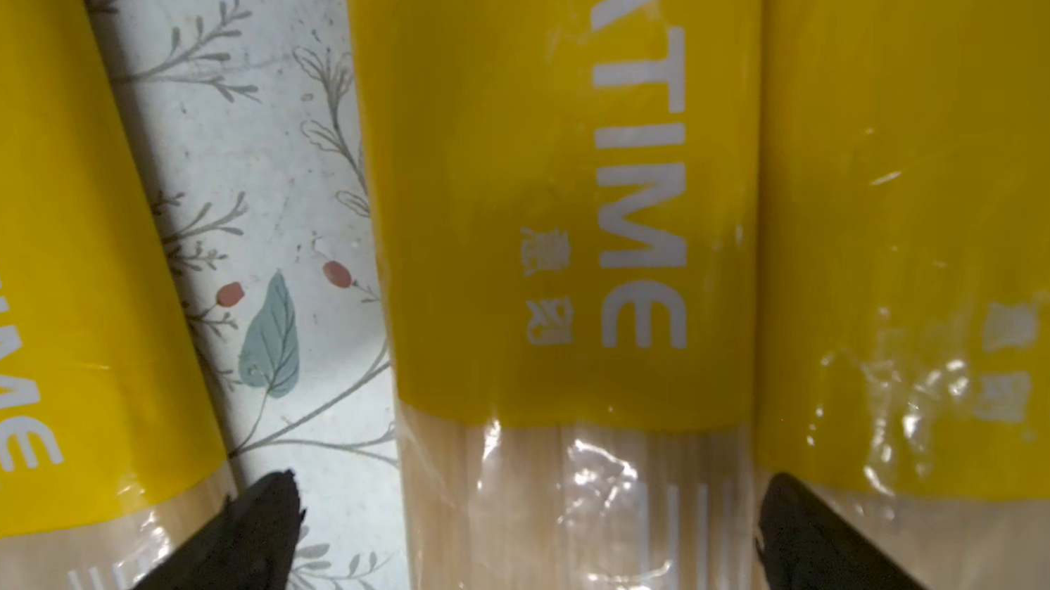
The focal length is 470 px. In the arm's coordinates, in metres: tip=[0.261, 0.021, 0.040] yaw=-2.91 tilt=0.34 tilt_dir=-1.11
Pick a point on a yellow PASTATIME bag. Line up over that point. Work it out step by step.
Yellow PASTATIME bag: pixel (44, 415)
Spot straight below the gripper: (525, 488)
Gap right in the image ≈ -0.110 m
Gap up in the image ≈ 0.009 m
Image right, in the arm's axes = (cos(yaw), sin(yaw)) = (cos(-2.91), sin(-2.91)) = (-0.973, -0.230)
Image up, in the arm's axes = (-sin(yaw), cos(yaw)) = (0.230, -0.973)
Move = gap right · image right + gap up · image up = -0.110 · (-0.973, -0.230) + 0.009 · (0.230, -0.973) = (0.109, 0.017) m
Goal = tip + move = (0.261, 0.021) + (0.109, 0.017) = (0.370, 0.038) m
Length of the move = √(0.109² + 0.017²) = 0.110 m
Already lined up (within 0.02 m)? 0.110 ≥ 0.02, so no
